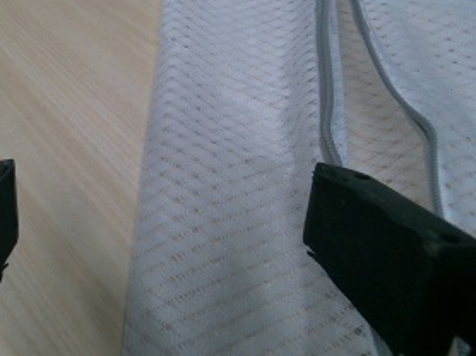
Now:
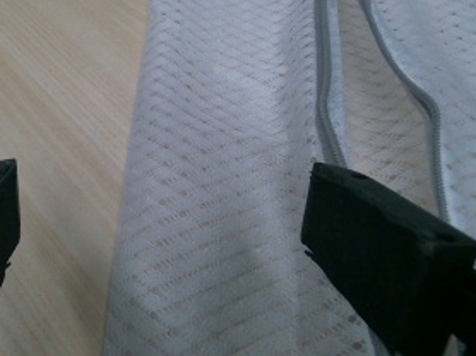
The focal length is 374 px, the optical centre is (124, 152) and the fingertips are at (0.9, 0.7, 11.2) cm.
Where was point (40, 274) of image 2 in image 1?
[59, 288]
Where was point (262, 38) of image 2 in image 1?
[267, 62]
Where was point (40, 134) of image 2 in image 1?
[57, 153]
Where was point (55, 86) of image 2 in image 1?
[71, 107]
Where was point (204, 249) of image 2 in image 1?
[216, 263]
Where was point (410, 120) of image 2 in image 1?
[409, 141]
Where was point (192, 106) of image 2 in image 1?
[202, 128]
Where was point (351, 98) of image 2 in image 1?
[353, 119]
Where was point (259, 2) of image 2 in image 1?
[263, 28]
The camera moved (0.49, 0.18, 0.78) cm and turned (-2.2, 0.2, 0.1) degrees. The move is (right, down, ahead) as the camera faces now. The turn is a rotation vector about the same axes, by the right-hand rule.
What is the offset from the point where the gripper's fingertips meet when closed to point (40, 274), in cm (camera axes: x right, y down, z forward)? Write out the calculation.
In image 1: (59, 288)
Lens distortion: small
Corrected for the turn = (59, 288) rotated by (2.2, -0.2, -0.1) degrees = (59, 272)
Disparity in x = 59 - 40 = 19 px
Pixels from centre = 59 - 124 = -65 px
Depth = (focal length * move right - pixels from centre * move ahead) / disparity = (374 * 0.49 - (-65) * 0.78) / 19 = (183.26 - (-50.7)) / 19 = 233.96 / 19 = 12.3 cm
Right of the camera = (x - centre x) * depth / focal length = (40 - 124) * 12.3 / 374 = -2.8 cm
Down from the camera = (y - centre y) * depth / focal length = (274 - 152) * 12.3 / 374 = 4.0 cm
Offset = (right, down, depth) - fingertips = (-2.8, 4.0, 12.3) - (0.9, 0.7, 11.2) = (-3.7, 3.3, 1.1) cm
Between the fingers? no
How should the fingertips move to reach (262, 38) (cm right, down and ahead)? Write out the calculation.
In image 1: (267, 62)
Lens distortion: small
Corrected for the turn = (267, 62) rotated by (2.2, -0.2, -0.1) degrees = (267, 47)
Disparity in y = 47 - 38 = 9 px, too small to triangulate
Depth ~ 16.7 cm
Right of the camera = (x - centre x) * depth / focal length = (262 - 124) * 16.7 / 374 = 6.2 cm
Down from the camera = (y - centre y) * depth / focal length = (38 - 152) * 16.7 / 374 = -5.1 cm
Offset = (right, down, depth) - fingertips = (6.2, -5.1, 16.7) - (0.9, 0.7, 11.2) = (5.3, -5.8, 5.5) cm
Between the fingers? no
